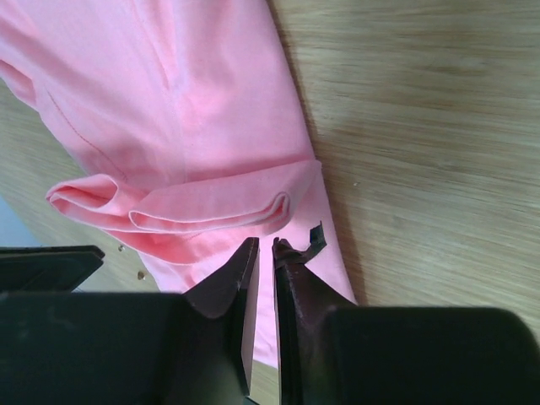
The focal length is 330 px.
the surface at (135, 103) camera depth: 179 millimeters
deeper of the surface at (267, 272) and the surface at (367, 66): The surface at (267, 272)
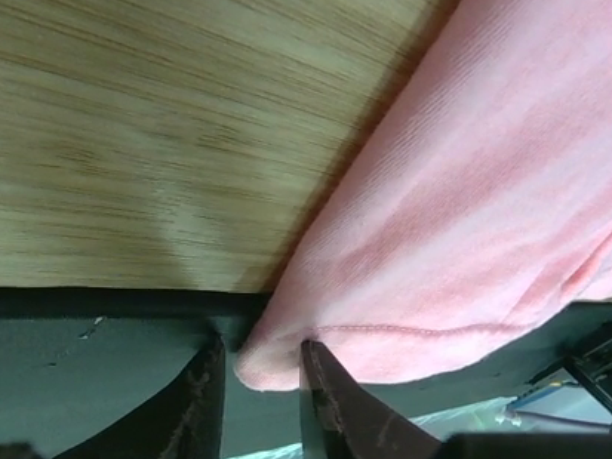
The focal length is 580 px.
the surface at (602, 165) camera depth: 159 millimeters
deeper of the surface at (589, 305) and the surface at (311, 256): The surface at (589, 305)
